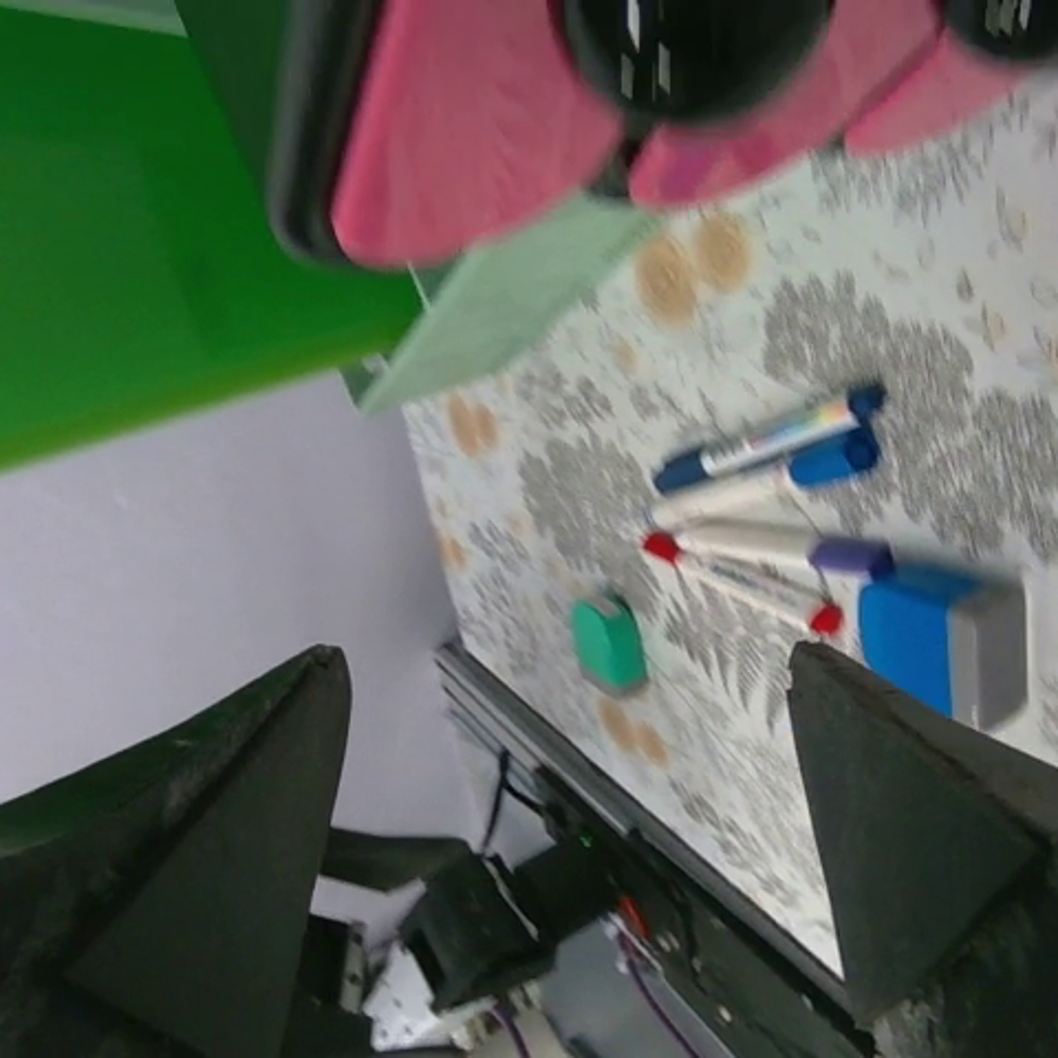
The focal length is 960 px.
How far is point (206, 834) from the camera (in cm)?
8.8
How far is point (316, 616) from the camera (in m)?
0.853
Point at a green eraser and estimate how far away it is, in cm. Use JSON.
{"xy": [607, 633], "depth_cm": 51.2}
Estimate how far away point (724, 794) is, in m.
0.501
